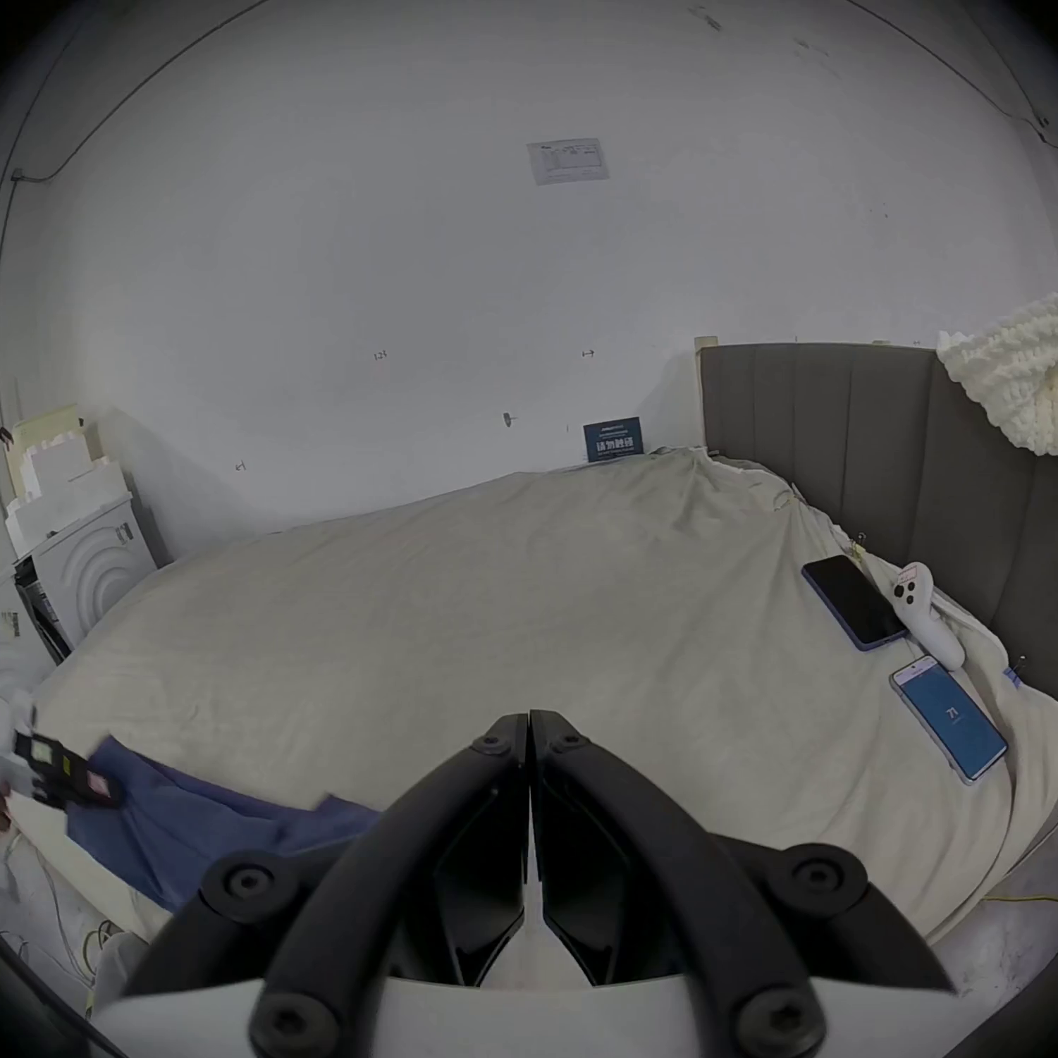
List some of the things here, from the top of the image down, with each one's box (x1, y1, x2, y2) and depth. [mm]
1. dark blue sign: [584, 417, 644, 462]; 1204 mm
2. smartphone: [801, 554, 908, 651]; 363 mm

